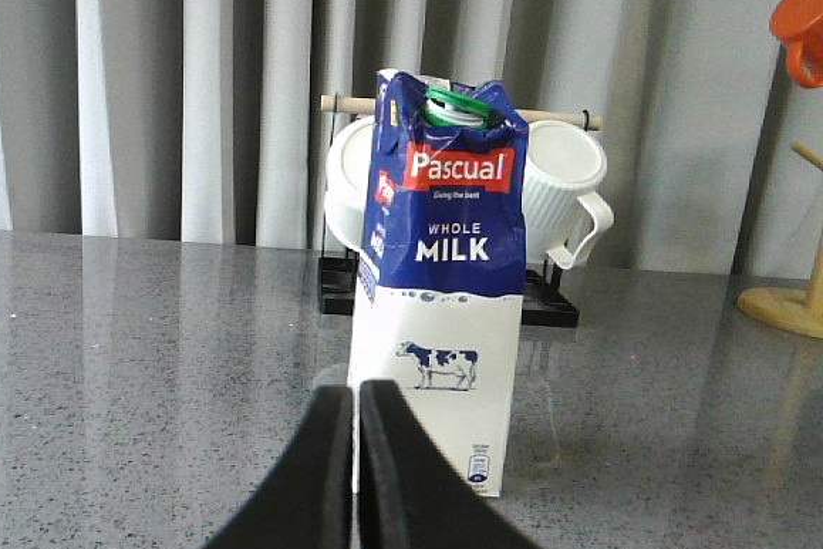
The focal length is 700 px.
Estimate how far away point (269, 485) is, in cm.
8.3
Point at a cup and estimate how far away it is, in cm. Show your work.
Pixel: (565, 161)
Edges: (568, 124), (568, 268)
Size in pixels = 268 - 124 = 144 px
Real size ≈ 11.8 cm
Depth = focal length × real size / size in pixels = 700 × 11.8 / 144 = 57.4 cm
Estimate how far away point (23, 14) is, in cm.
72.5
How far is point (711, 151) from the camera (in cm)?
77.6
